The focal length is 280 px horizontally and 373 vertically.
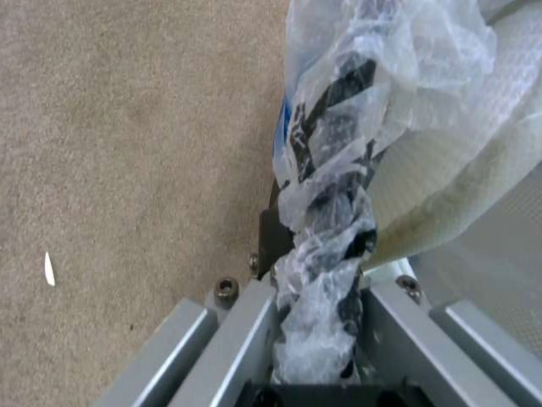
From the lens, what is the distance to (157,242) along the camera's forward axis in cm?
33.6

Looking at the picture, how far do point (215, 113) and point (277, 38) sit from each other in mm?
129

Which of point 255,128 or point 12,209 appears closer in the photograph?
point 12,209

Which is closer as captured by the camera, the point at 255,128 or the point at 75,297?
the point at 75,297

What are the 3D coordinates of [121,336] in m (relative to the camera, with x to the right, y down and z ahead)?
(-0.175, 0.117, 0.317)

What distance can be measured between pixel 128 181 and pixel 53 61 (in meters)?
0.128

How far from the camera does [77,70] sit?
12.34 inches

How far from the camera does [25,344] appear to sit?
0.945 feet

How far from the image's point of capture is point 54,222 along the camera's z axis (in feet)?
0.988

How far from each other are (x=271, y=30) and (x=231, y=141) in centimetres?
14.1

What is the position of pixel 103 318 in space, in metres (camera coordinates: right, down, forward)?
(-0.192, 0.099, 0.312)

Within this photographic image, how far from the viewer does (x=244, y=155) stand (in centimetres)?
38.6

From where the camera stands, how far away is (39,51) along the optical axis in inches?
11.94

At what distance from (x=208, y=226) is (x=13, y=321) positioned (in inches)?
8.59

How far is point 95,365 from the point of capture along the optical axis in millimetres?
307

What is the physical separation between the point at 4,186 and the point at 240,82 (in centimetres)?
28.4

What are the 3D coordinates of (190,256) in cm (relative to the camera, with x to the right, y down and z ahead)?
(-10.4, 5.1, 35.4)

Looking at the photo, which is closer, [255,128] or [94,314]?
[94,314]

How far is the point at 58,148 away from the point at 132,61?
0.370ft

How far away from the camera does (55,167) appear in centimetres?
30.4

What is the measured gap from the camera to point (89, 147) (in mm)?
315
